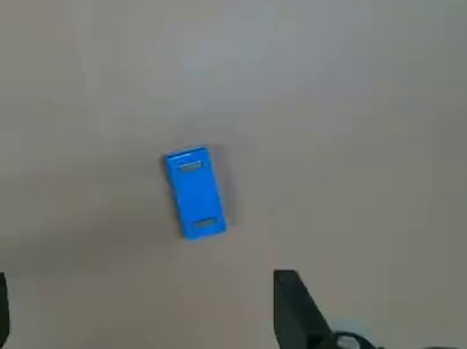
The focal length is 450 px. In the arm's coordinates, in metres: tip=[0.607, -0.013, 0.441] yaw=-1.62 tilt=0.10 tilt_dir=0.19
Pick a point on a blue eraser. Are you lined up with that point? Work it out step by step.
Blue eraser: pixel (189, 166)
Spot straight below the gripper: (171, 152)
Offset right in the picture ≈ 0.021 m
Offset up in the picture ≈ -0.016 m
Picture right, in the arm's axes = (cos(yaw), sin(yaw)) = (cos(-1.62), sin(-1.62)) = (-0.049, -0.999)
Picture up, in the arm's axes = (-sin(yaw), cos(yaw)) = (0.999, -0.049)
Move = offset right * picture right + offset up * picture up = 0.021 * (-0.049, -0.999) + (-0.016) * (0.999, -0.049) = (-0.017, -0.020) m
Target = tip + move = (0.607, -0.013) + (-0.017, -0.020) = (0.590, -0.033) m
Distance to move = sqrt((-0.017)^2 + (-0.020)^2) = 0.026 m
Lined up (within 0.02 m)? 0.026 >= 0.02, so no
